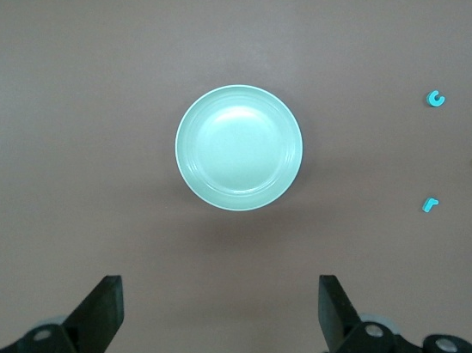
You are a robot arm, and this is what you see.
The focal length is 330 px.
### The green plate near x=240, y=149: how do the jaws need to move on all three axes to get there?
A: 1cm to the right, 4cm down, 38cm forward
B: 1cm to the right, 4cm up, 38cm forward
B

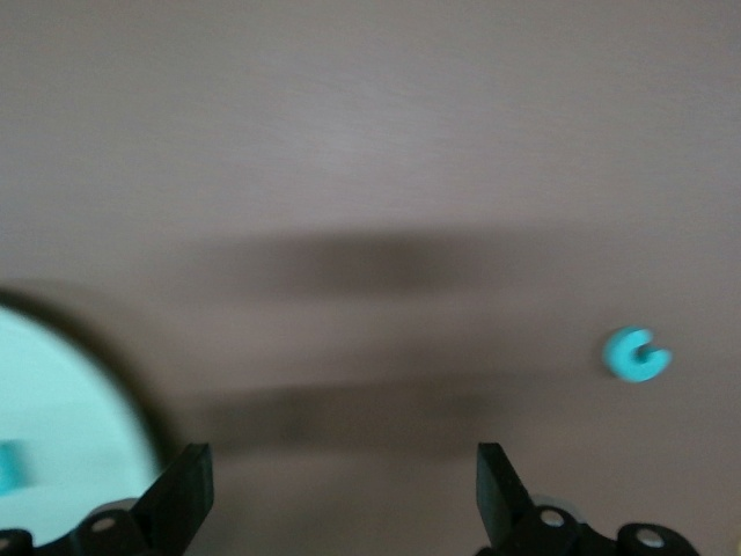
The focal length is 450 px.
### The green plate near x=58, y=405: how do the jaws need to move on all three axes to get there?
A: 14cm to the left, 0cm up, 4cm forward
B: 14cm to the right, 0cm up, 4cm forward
A

